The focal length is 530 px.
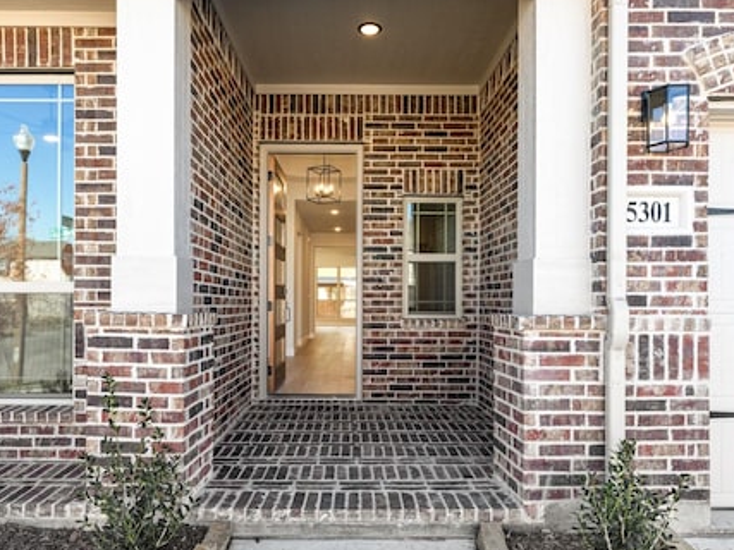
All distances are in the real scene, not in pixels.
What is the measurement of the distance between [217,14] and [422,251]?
2.67 meters

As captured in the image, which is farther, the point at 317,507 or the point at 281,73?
the point at 281,73

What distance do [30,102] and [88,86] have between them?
19.8 inches

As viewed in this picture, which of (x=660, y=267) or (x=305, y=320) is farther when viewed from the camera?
(x=305, y=320)

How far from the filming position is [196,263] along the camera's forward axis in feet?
10.2

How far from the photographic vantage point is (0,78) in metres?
3.43

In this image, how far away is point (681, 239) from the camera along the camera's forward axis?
2745mm

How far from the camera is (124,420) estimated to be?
2605 mm

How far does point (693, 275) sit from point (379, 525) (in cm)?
200

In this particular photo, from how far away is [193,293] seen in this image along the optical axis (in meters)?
2.99

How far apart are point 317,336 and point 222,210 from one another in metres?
10.8

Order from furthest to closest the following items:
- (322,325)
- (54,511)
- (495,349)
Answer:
(322,325)
(495,349)
(54,511)

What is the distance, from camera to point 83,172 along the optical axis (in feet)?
10.7

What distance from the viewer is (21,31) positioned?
3.33 meters

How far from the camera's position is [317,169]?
7.81 metres

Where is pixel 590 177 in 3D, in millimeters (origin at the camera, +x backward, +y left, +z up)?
(-2832, -1156, 499)

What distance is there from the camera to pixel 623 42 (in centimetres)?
269

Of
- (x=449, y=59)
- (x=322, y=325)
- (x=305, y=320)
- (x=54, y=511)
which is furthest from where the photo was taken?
(x=322, y=325)

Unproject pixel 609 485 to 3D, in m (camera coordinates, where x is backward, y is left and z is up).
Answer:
(-2.25, -1.02, -0.89)

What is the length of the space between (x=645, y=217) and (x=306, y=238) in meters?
10.9

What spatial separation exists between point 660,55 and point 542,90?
58 cm

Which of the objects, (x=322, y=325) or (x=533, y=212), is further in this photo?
(x=322, y=325)

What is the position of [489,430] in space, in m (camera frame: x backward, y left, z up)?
(-3.97, -0.91, -1.17)
